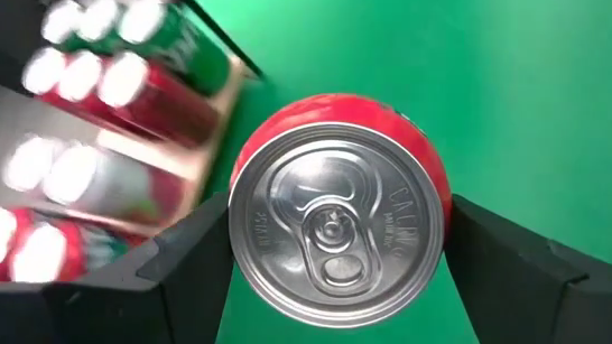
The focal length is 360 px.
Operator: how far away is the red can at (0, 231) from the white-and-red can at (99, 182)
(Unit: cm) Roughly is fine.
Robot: Straight line: 11 cm.
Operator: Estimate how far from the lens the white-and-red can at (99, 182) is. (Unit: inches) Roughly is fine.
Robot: About 13 in from the camera.
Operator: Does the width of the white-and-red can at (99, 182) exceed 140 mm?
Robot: Nope.
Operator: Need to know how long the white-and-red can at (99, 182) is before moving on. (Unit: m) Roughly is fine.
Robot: Around 0.12 m long.
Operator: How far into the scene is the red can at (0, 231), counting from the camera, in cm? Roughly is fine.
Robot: Maybe 33 cm.
